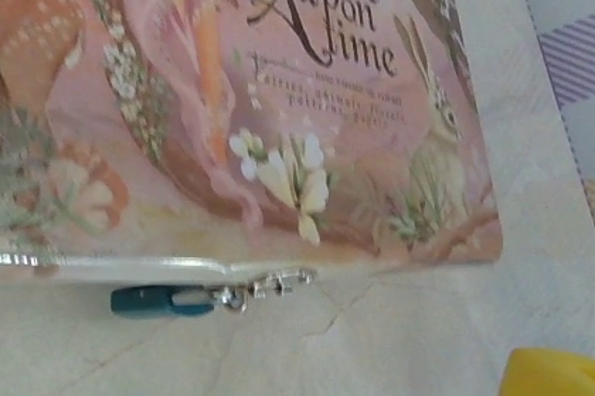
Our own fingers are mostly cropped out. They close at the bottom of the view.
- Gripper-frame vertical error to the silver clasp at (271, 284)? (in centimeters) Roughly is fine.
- down by 2 centimeters
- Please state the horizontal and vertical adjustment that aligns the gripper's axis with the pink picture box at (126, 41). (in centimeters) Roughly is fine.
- left by 2 centimeters, up by 4 centimeters
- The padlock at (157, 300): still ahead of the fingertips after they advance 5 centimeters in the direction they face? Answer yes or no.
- yes
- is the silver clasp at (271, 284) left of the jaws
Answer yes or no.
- no
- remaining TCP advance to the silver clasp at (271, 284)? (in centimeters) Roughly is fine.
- 5 centimeters
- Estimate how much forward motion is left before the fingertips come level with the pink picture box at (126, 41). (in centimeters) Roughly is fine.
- 6 centimeters
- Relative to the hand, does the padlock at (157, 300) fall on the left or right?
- left
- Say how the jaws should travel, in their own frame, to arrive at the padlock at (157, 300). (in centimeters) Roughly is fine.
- left by 2 centimeters, down by 4 centimeters, forward by 7 centimeters
